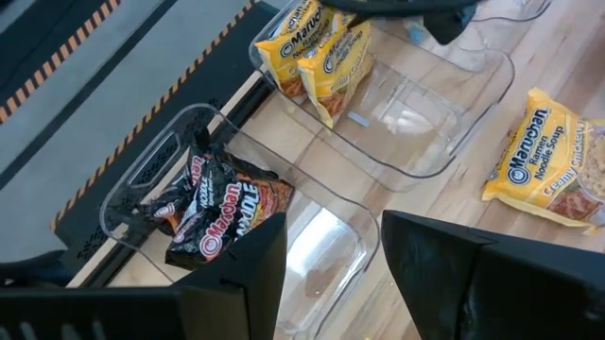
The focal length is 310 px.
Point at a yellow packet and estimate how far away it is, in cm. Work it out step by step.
Location: (546, 178)
Endpoints: (541, 216), (574, 114)
Size in pixels = √((574 - 541)² + (216 - 114)²) = 107 px
True size ≈ 12.5 cm
Distance from the camera = focal length × true size / size in pixels = 310 × 12.5 / 107 = 36.2 cm
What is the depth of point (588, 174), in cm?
33.0
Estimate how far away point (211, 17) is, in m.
1.593
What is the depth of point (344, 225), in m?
0.384
